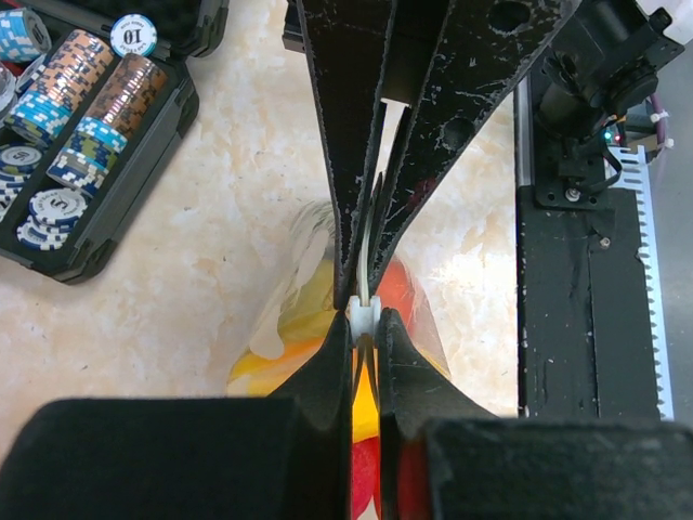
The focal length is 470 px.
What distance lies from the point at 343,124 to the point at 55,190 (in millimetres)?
354

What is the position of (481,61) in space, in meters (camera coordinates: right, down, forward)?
(0.028, -0.041, 0.095)

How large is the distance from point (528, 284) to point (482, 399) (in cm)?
11.0

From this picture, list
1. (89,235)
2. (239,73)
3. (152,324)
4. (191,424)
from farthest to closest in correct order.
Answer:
(239,73), (152,324), (89,235), (191,424)

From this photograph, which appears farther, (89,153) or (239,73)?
(239,73)

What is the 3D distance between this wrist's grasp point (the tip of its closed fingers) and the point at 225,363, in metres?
0.274

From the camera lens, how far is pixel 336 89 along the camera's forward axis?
0.110 m

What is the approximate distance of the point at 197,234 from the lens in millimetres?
424

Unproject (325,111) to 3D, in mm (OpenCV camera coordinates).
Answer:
(-5, -37, 116)

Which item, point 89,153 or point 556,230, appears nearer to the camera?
point 89,153

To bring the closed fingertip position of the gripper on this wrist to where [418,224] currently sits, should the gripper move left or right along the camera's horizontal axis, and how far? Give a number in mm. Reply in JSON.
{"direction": "right", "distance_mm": 59}

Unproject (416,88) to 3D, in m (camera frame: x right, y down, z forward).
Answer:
(0.017, -0.040, 0.109)

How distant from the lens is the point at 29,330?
398mm

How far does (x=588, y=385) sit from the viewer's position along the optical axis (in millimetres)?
387

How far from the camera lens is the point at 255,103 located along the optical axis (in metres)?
0.463

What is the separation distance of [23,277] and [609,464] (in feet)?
1.577

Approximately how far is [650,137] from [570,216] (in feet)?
0.414

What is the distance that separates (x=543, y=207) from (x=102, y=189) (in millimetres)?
382

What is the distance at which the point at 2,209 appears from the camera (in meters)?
0.389

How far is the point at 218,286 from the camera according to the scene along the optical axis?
41.1 centimetres

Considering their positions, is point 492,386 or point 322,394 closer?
point 322,394

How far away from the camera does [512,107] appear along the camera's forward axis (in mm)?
466

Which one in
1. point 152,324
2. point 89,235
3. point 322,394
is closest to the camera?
point 322,394

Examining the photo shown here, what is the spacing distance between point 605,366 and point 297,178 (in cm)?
32.1

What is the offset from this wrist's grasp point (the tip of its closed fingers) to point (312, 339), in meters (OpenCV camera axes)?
(-0.022, 0.014, 0.050)

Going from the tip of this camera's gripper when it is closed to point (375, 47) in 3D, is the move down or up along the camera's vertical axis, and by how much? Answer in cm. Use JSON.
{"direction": "up", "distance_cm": 6.4}

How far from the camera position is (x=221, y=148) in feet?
1.472
